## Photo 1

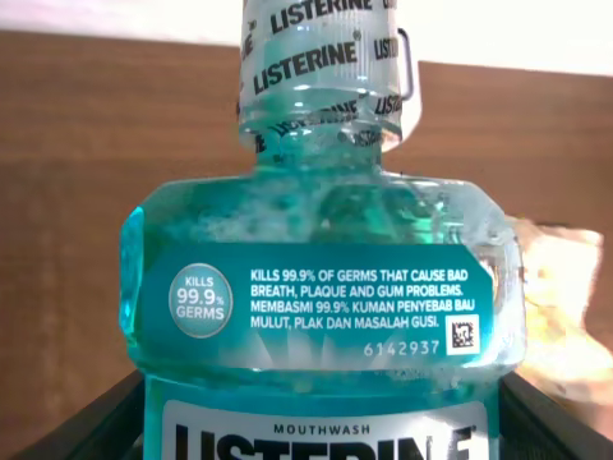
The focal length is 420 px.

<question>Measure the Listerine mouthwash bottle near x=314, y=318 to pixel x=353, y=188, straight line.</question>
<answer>Around 0.9 inches.</answer>
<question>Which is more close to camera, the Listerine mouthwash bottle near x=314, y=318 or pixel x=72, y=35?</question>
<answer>The Listerine mouthwash bottle near x=314, y=318.</answer>
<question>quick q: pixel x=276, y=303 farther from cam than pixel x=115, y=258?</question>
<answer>No.</answer>
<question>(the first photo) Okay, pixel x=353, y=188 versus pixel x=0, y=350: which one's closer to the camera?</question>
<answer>Pixel x=353, y=188.</answer>
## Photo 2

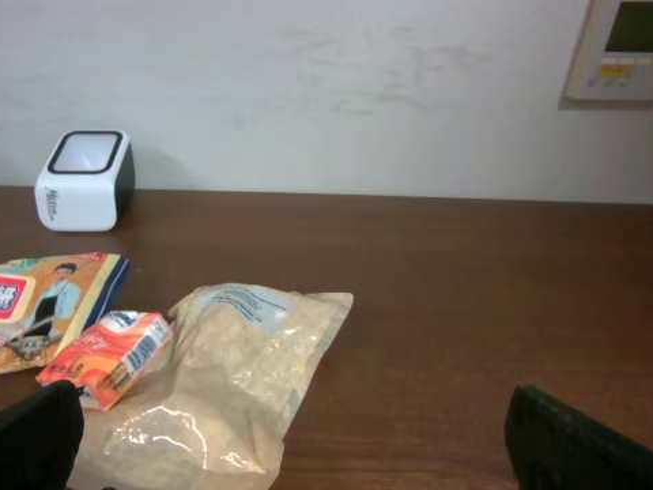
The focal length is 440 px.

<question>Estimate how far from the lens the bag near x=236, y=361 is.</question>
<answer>Around 12.0 inches.</answer>
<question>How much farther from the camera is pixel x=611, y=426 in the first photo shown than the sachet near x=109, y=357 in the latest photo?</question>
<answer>8.7 inches.</answer>
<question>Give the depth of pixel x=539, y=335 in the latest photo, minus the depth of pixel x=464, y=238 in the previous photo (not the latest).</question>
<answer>12.7 inches.</answer>
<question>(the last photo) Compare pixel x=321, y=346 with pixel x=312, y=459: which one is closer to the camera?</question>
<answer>Pixel x=312, y=459.</answer>
